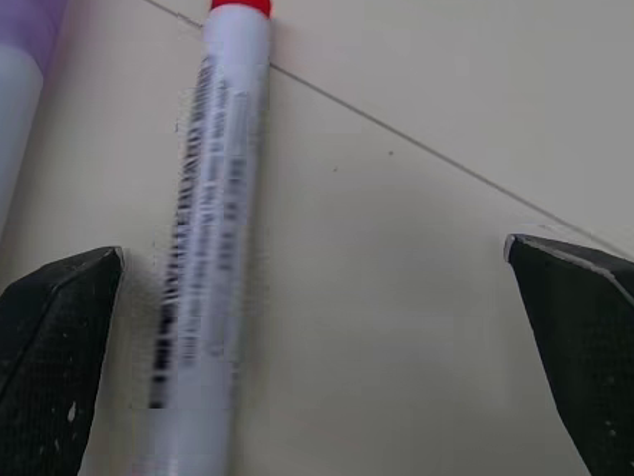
Operator: Tell me the distance from the viewpoint to the spot at 106,214.
Robot: Approximately 4.2 in.
Operator: Which is the more faraway one, the spot at 240,288 or the spot at 324,55?
Robot: The spot at 324,55 is further.
Operator: please estimate depth for the spot at 22,175
Robot: Around 4.1 in.
